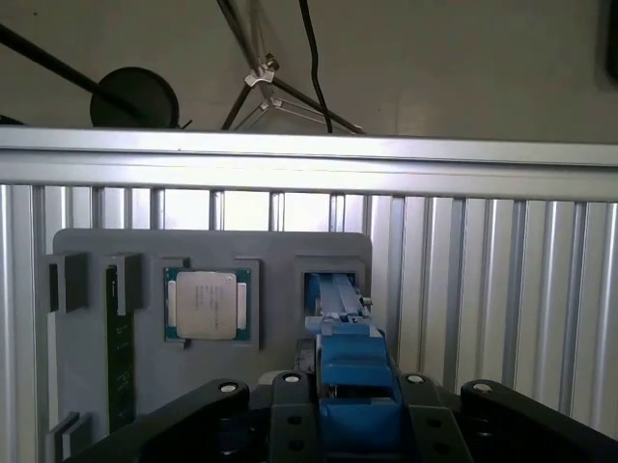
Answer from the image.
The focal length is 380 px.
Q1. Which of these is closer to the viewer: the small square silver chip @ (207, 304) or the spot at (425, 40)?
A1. The small square silver chip @ (207, 304), I think.

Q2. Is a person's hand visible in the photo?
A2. No, none visible

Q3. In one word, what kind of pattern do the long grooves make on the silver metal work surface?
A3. Stripes

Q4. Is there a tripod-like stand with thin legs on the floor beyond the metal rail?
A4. Yes, there is

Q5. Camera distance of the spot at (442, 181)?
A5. Maybe 24.7cm.

